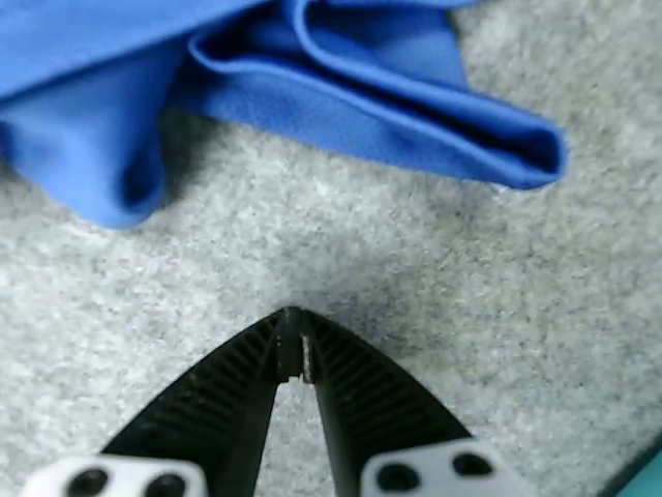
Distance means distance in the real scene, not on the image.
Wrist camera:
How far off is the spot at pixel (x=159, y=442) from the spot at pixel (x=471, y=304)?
8.6 centimeters.
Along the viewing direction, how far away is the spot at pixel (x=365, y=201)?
12.0 centimeters.
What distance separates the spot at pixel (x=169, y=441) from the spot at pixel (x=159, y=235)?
5.7 centimeters.
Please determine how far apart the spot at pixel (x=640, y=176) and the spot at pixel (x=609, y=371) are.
5.7 centimeters.
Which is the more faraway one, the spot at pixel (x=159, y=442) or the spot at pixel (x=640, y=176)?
The spot at pixel (x=640, y=176).
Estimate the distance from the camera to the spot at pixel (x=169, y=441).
8.2 centimeters.
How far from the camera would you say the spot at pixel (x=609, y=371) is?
13.6 centimeters.
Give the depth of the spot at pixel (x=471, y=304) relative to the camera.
13.0 centimeters.
